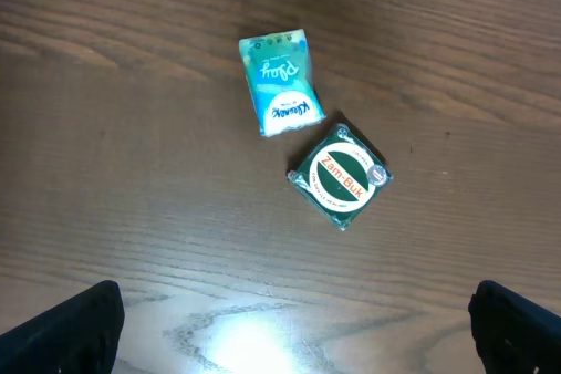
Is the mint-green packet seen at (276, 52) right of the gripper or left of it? Left for the mint-green packet seen at (276, 52).
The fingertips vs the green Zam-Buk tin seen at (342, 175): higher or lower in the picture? In the picture, the fingertips appear lower than the green Zam-Buk tin seen at (342, 175).
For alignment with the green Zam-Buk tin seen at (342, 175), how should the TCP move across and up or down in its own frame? It's 3.8 cm to the right and 5.6 cm down.
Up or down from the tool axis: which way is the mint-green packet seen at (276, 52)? In the gripper frame, the vertical direction toward the mint-green packet seen at (276, 52) is up.
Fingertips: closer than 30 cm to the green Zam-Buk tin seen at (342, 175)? Yes
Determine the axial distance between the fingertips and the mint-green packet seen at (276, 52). It's 21.7 cm.
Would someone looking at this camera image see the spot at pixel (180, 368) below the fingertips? Yes.
